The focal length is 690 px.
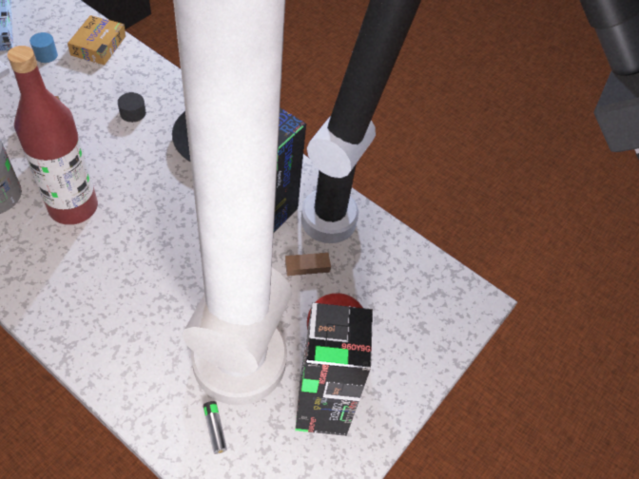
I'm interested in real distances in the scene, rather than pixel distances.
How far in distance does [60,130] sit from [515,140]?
1826 millimetres

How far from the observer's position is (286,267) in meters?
1.029

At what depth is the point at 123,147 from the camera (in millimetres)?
1147

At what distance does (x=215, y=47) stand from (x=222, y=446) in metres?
0.566

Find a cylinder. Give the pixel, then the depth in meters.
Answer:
(44, 47), 1.216 meters

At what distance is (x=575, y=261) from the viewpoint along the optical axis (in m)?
2.125

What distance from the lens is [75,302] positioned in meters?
0.978

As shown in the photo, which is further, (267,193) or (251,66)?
(267,193)

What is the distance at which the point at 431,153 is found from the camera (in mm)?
2330

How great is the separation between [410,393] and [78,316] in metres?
0.476

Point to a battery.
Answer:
(215,428)

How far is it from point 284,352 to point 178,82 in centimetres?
58.1

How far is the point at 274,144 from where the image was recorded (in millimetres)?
565

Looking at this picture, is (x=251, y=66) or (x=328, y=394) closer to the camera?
(x=251, y=66)

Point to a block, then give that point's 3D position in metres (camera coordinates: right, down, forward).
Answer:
(307, 263), at (-0.018, 0.036, 1.029)

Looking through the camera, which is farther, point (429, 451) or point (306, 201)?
point (429, 451)

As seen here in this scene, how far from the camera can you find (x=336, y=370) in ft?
2.405

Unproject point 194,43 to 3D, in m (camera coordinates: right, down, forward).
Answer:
(-0.084, -0.131, 0.459)

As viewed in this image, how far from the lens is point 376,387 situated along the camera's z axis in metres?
0.944

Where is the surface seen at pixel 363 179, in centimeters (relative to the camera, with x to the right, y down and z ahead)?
(14.4, -19.7, 224.0)
